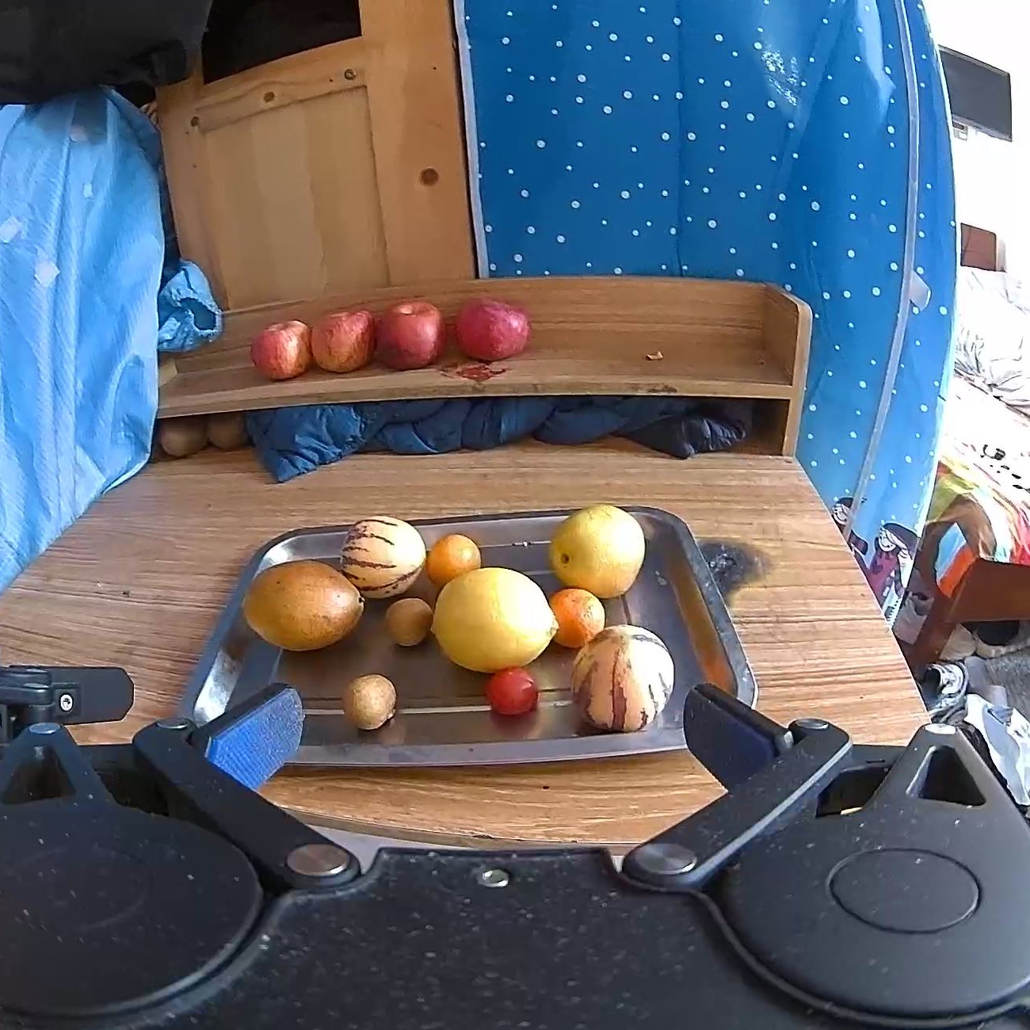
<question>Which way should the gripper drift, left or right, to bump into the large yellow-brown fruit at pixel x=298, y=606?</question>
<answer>Left</answer>
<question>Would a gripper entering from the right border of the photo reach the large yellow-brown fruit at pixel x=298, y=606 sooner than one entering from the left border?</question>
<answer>No</answer>
